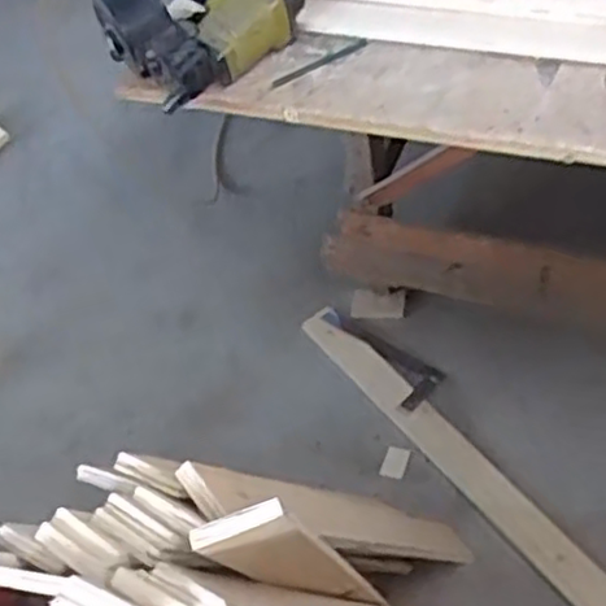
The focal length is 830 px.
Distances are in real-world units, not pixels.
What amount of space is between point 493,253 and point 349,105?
0.527m

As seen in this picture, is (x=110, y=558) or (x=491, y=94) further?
(x=491, y=94)

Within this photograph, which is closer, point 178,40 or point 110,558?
point 110,558

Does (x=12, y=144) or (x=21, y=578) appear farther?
(x=12, y=144)

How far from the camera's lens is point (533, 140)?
1.042 m

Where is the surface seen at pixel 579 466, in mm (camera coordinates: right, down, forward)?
(488, 290, 1437)

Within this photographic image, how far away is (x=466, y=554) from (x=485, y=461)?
203 millimetres

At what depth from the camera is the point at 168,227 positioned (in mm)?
2082

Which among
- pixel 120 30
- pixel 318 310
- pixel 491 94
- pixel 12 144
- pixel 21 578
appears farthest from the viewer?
pixel 12 144

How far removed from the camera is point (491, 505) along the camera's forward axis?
1.416 meters

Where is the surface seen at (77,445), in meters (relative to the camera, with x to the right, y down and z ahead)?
(-0.435, 0.278, 1.582)

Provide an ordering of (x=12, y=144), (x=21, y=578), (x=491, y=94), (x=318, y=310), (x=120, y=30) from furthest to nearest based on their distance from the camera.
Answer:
(x=12, y=144)
(x=318, y=310)
(x=120, y=30)
(x=491, y=94)
(x=21, y=578)

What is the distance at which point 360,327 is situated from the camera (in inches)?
68.98

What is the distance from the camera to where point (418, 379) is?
1.646m

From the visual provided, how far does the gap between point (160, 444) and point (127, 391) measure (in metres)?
0.210

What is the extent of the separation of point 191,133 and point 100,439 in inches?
35.97

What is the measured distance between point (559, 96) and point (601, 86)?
2.10 inches

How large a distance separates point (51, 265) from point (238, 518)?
171.4cm

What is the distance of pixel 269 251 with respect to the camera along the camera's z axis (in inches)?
79.80

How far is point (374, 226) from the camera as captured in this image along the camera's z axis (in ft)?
5.261

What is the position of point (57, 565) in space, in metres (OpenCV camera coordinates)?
(-0.201, 0.215, 0.661)

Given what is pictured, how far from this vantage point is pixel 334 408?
166.3 centimetres

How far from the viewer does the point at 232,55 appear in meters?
1.218
